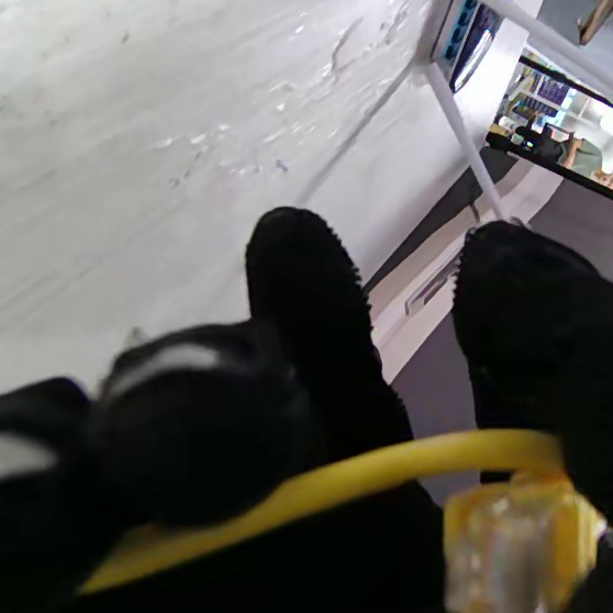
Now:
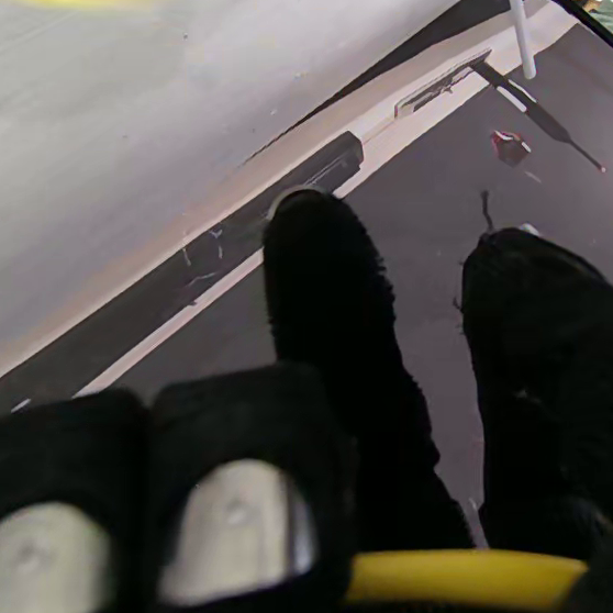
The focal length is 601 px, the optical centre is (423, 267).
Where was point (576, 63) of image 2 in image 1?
[571, 216]
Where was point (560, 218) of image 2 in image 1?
hidden
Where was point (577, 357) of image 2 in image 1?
on the gripper
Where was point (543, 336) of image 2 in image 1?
on the gripper
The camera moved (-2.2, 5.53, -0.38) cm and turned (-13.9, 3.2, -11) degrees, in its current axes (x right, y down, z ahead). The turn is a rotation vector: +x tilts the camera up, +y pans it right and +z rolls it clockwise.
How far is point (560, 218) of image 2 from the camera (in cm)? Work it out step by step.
In image 1: hidden, so can't triangulate
Estimated depth ≈ 83.9 cm
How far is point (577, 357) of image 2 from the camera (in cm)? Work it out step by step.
In image 1: it moves with the camera, so can't triangulate
Estimated depth ≈ 6.8 cm
